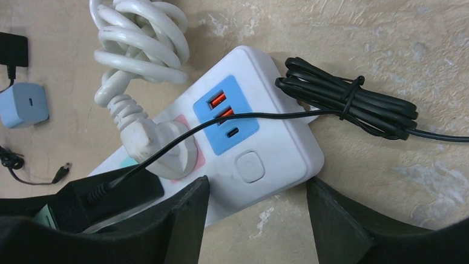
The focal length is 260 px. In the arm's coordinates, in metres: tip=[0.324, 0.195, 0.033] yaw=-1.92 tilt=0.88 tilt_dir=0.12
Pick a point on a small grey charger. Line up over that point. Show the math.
Small grey charger: at (23, 105)
Going straight down, the gripper lands at: (258, 178)
Error right in the image: about -0.278 m
Error up in the image: about 0.049 m
Image right, in the arm's axes = (cos(yaw), sin(yaw)) = (cos(-1.92), sin(-1.92)) = (-0.342, -0.940)
Image up, in the arm's axes = (-sin(yaw), cos(yaw)) = (0.940, -0.342)
Move = error right * image right + error up * image up = -0.278 * (-0.342, -0.940) + 0.049 * (0.940, -0.342) = (0.141, 0.245) m
New position = tip + move = (0.324, 0.195) + (0.141, 0.245) = (0.465, 0.440) m
Length of the move = sqrt(0.141^2 + 0.245^2) = 0.283 m
Lined up to begin with (within 0.02 m)? 0.283 >= 0.02, so no
